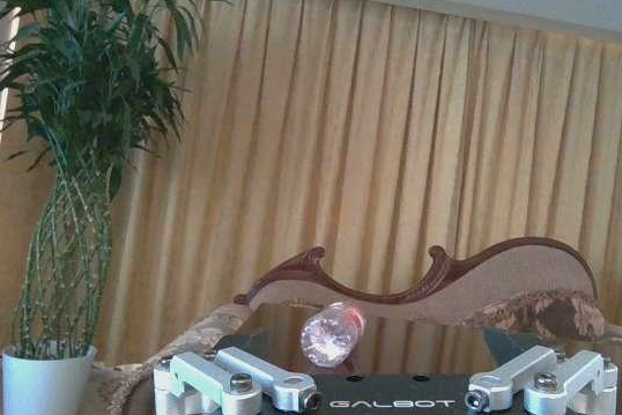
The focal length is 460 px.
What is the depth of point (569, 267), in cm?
214.6
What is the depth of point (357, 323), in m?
0.588
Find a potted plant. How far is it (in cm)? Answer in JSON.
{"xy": [89, 73], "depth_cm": 175.0}
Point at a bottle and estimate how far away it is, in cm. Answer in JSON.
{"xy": [333, 331], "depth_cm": 55.8}
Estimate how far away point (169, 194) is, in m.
2.534
